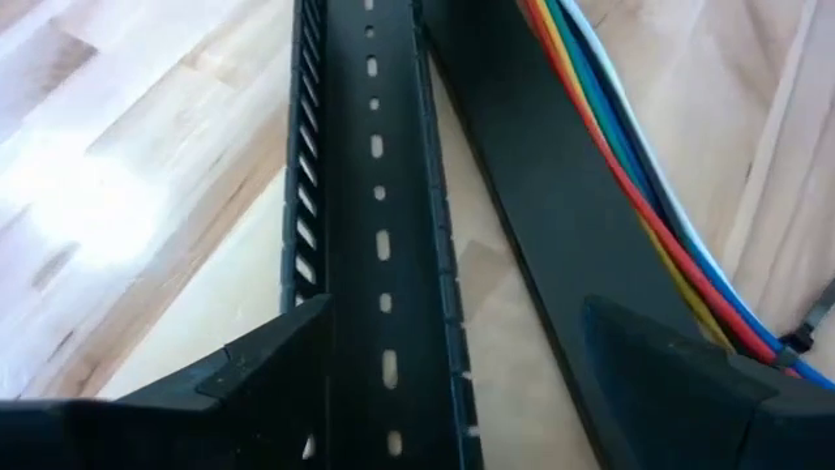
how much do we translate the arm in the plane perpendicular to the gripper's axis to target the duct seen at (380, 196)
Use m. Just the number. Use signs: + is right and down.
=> (-0.028, -0.010)
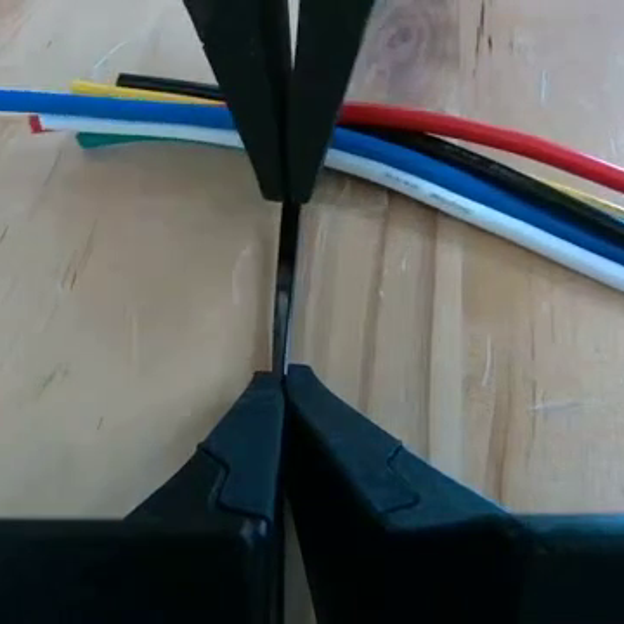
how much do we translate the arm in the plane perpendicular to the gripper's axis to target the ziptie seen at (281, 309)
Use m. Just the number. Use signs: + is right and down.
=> (-0.003, -0.016)
